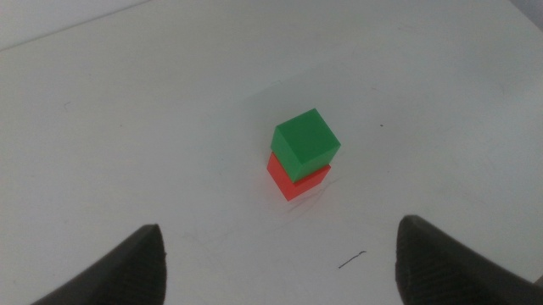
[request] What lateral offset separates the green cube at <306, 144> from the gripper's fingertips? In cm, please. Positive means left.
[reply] -3.1
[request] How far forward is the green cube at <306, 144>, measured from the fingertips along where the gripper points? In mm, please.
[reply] 256
